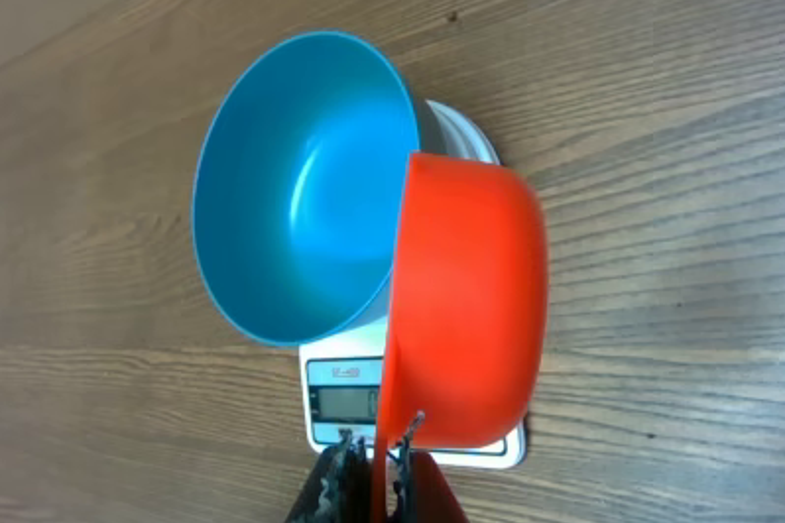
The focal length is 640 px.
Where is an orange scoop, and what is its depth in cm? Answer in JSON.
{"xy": [469, 258], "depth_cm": 10.9}
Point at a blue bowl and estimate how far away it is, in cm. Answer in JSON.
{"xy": [319, 126], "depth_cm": 40.5}
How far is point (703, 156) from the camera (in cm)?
31.4
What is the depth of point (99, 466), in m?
0.587
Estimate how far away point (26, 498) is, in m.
0.659
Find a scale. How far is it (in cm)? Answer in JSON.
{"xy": [343, 360], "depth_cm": 40.3}
